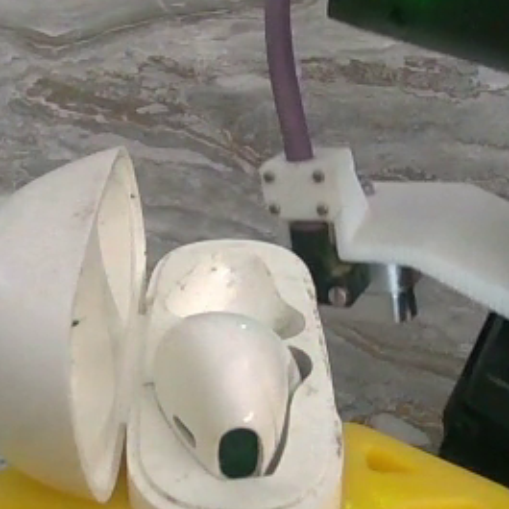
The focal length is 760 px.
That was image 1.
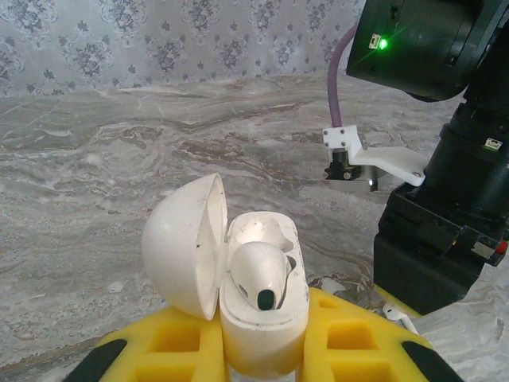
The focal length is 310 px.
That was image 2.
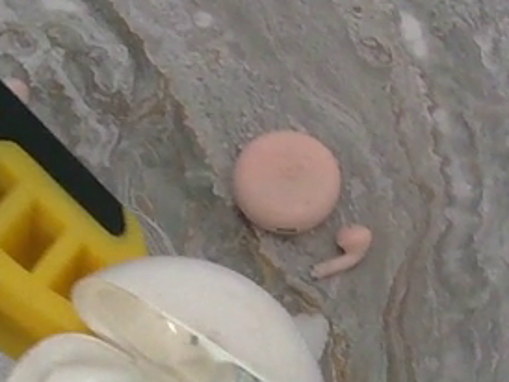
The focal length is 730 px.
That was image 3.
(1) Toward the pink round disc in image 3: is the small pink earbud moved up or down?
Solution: Up
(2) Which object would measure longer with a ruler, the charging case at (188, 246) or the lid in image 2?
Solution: The charging case
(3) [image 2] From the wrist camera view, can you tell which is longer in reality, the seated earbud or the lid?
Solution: The lid
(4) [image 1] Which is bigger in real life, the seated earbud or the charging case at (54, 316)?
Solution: The charging case
